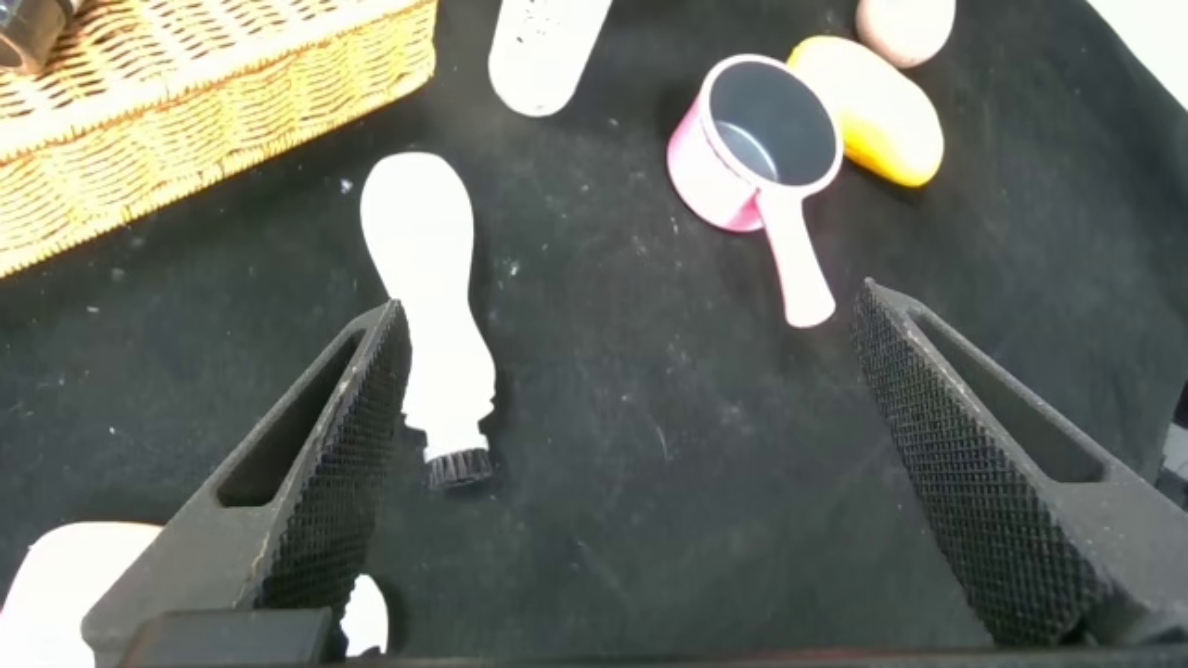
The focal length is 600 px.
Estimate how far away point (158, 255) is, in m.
0.257
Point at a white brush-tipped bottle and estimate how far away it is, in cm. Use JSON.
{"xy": [414, 206], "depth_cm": 26.5}
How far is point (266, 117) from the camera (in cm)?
26.4
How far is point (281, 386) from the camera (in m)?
0.255
